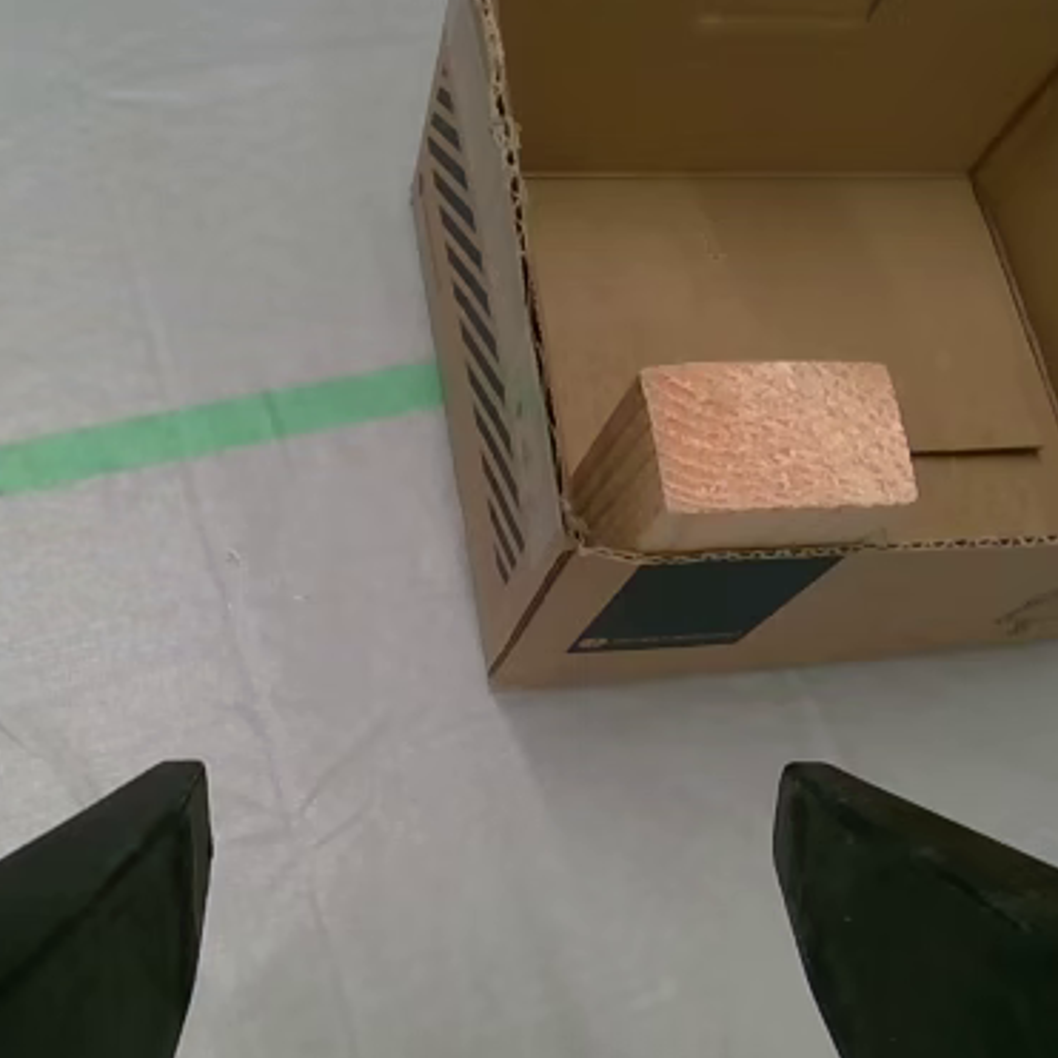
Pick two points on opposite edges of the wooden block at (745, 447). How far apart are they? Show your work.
Real span ≈ 4.0 cm
Endpoints: (745, 363), (745, 546)
Span in pixels = 546 - 363 = 183 px
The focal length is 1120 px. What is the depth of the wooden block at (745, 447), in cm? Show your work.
Depth = focal length × real span / span in pixels = 1120 × 4.0 / 183 = 24.5 cm
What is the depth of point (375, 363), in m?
0.338
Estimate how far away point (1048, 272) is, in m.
0.359
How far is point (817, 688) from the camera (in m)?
0.318
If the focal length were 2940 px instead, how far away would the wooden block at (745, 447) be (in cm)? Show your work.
Depth = focal length × real span / span in pixels = 2940 × 4.0 / 183 = 64.3 cm
